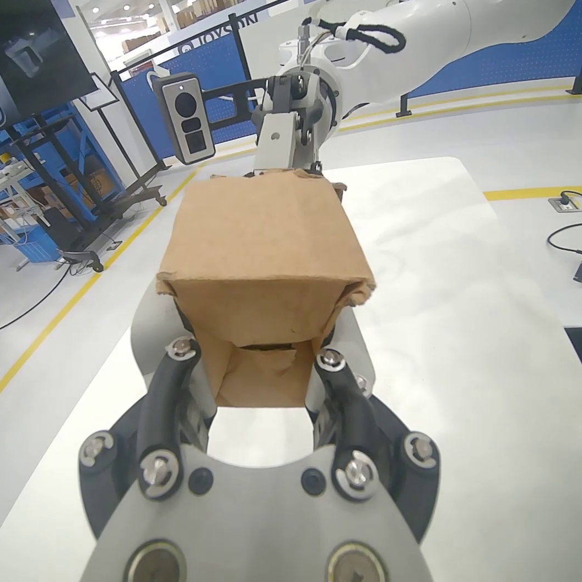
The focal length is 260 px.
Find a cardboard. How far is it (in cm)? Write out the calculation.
Location: (263, 261)
Edge pixels: (189, 320), (358, 243)
Apparent span = √((358 - 189)² + (320 - 243)²) = 186 px
Actual span ≈ 6.4 cm
Depth = focal length · actual span / apparent span = 260 · 6.4 / 186 = 8.9 cm
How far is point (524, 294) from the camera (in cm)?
31.1
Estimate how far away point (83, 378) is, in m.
1.259
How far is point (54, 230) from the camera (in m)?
1.952
